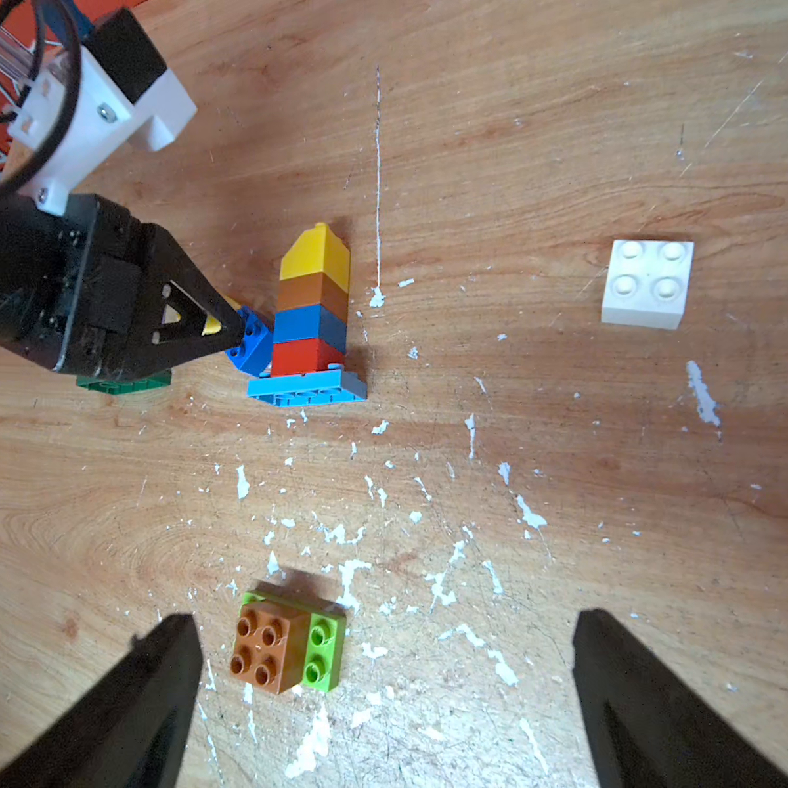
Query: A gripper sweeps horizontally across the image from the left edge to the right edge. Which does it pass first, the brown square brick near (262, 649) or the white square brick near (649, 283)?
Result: the brown square brick
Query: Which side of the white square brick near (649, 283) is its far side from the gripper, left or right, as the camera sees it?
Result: right
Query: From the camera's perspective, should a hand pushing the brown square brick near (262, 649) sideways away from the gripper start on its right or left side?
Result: right
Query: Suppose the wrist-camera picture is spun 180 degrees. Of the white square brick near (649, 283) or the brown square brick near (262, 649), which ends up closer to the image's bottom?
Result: the white square brick
